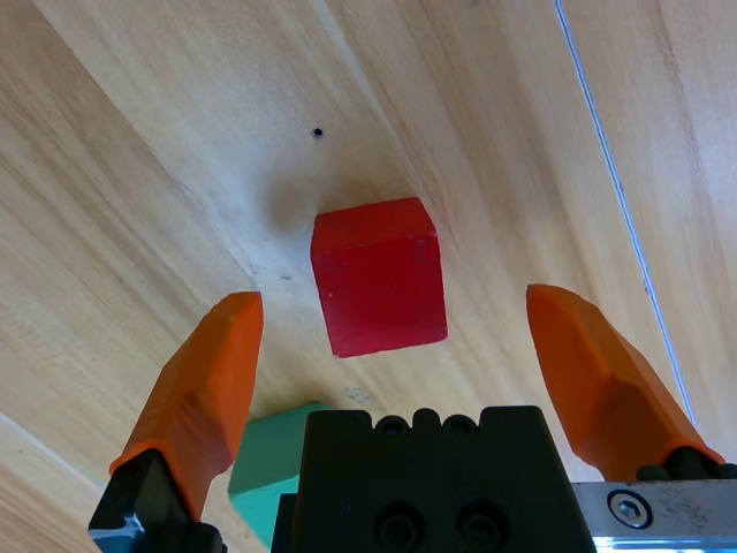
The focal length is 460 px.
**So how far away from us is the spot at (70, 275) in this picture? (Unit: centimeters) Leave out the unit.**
18.0

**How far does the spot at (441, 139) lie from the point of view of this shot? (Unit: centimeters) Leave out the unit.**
16.4

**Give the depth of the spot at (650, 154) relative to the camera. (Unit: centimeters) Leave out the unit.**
17.0

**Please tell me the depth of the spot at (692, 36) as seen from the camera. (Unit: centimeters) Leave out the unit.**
15.2

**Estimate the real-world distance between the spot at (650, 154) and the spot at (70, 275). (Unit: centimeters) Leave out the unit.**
23.1

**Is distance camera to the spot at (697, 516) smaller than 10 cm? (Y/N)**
Y

